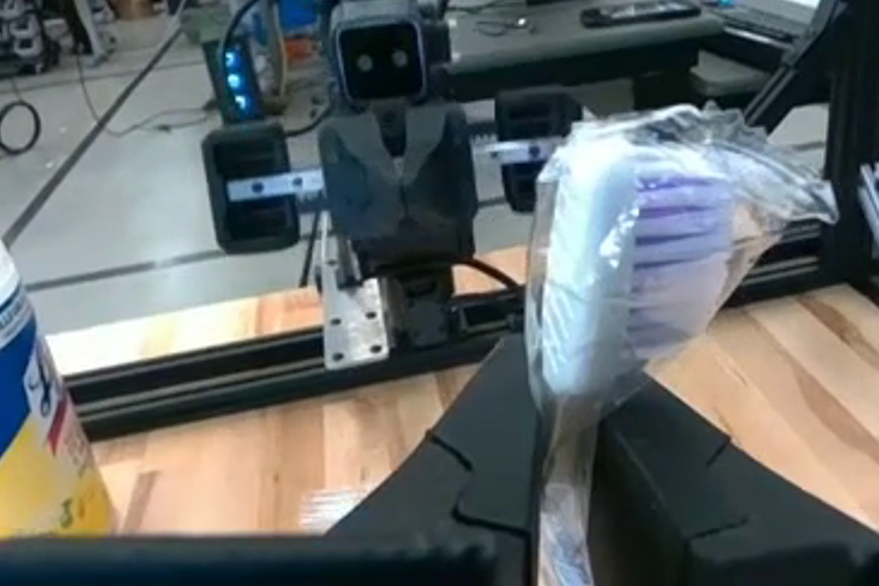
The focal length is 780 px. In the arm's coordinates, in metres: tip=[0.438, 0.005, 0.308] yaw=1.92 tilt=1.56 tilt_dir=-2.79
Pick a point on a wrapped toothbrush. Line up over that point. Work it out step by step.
Wrapped toothbrush: pixel (632, 255)
Where the gripper would land: below the image
Error right in the image: about 0.009 m
Error up in the image: about -0.023 m, ignoring height (the point only appears above the landing spot because of the viewpoint)
Image right, in the arm's axes = (cos(yaw), sin(yaw)) = (cos(1.92), sin(1.92)) = (-0.342, 0.940)
Image up, in the arm's axes = (-sin(yaw), cos(yaw)) = (-0.940, -0.342)
Move = error right * image right + error up * image up = 0.009 * (-0.342, 0.940) + (-0.023) * (-0.940, -0.342) = (0.019, 0.016) m
Goal = tip + move = (0.438, 0.005) + (0.019, 0.016) = (0.457, 0.021) m
Length of the move = sqrt(0.019^2 + 0.016^2) = 0.025 m
Lined up before the move (within 0.02 m)? 0.025 >= 0.02, so no
